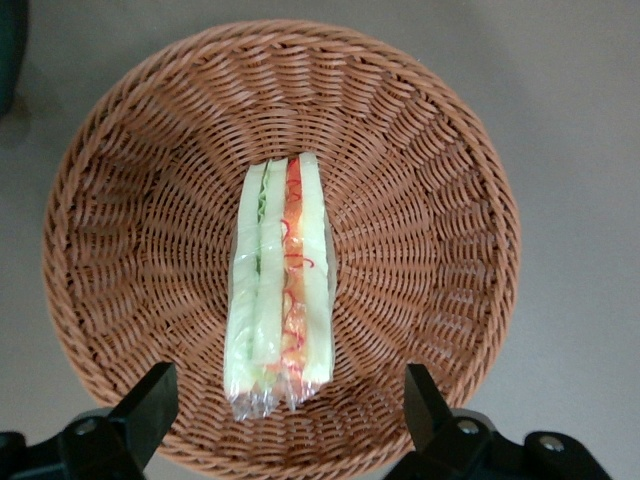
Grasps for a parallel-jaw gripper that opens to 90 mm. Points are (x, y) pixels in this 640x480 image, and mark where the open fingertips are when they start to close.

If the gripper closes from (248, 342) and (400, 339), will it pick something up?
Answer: No

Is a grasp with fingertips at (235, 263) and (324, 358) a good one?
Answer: No

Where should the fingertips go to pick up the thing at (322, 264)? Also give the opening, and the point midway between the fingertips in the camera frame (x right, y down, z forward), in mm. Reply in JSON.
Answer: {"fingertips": [[214, 310], [347, 306]], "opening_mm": 68, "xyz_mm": [-21, 32, 199]}

